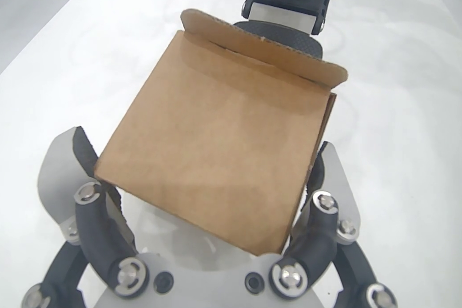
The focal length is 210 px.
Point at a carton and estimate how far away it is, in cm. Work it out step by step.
Position in the image: (216, 135)
Edge pixels: (185, 218), (256, 36)
Span in the image = √((256 - 185)² + (218 - 36)²) = 195 px
Actual span ≈ 8.3 cm
Depth = focal length × actual span / span in the image = 210 × 8.3 / 195 = 8.9 cm
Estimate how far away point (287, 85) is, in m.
0.107
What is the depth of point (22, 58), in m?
0.220
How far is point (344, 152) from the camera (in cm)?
18.8
